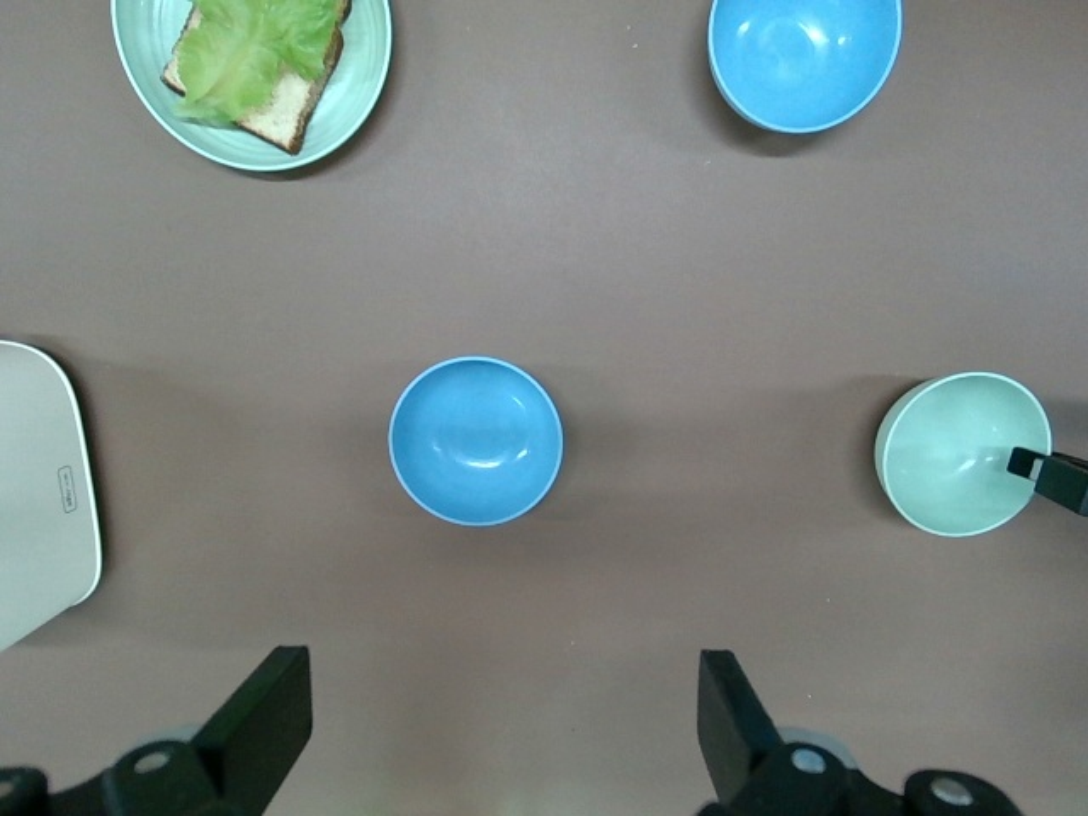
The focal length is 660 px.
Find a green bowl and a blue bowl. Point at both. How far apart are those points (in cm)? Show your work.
Green bowl: at (949, 434), depth ≈ 56.0 cm
Blue bowl: at (473, 425), depth ≈ 54.7 cm
Gap across the image ≈ 40.5 cm
Depth gap = 56.0 - 54.7 = 1.3 cm
Total distance = √(gap across the image² + depth gap²) = √(40.5² + 1.3²) = 40.5 cm
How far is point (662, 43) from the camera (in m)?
0.50
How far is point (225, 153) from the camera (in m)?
0.49
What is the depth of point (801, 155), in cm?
51.4
